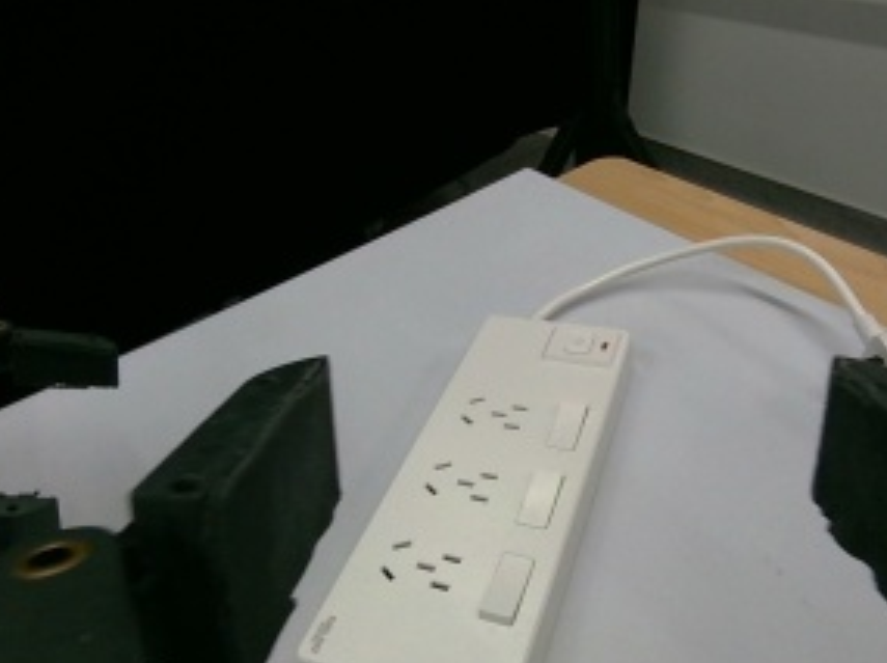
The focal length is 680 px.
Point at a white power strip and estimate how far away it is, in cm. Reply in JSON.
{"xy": [427, 636], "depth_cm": 25.1}
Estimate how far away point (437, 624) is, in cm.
25.5
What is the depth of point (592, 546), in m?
0.30
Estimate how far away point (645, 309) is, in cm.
42.4
